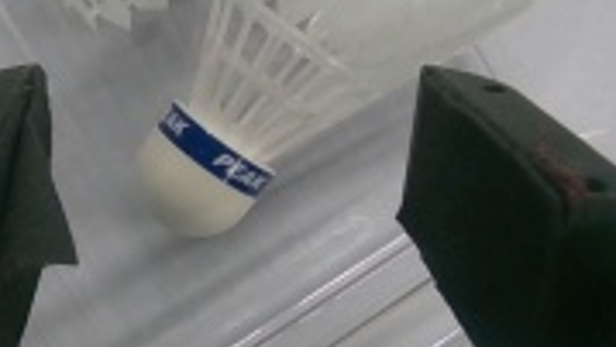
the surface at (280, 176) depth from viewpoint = 17.7 cm.
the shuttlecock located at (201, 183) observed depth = 14.2 cm.
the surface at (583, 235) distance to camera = 8.4 cm.
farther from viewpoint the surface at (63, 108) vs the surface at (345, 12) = The surface at (63, 108).
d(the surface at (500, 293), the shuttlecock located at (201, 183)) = 6.5 cm.
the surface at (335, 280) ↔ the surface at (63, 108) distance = 7.5 cm.
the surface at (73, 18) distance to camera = 16.5 cm.
